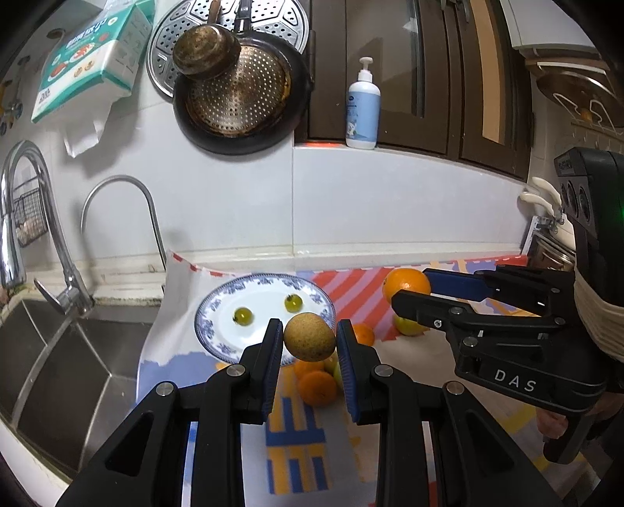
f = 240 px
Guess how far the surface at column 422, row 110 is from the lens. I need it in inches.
Around 16.4 in.

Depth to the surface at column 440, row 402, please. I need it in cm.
I'd estimate 6.0 cm.

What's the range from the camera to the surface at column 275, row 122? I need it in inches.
Around 12.4 in.

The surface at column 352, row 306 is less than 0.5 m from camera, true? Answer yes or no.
Yes.

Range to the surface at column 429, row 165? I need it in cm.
About 41.0 cm.

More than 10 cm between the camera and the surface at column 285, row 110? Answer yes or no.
Yes.

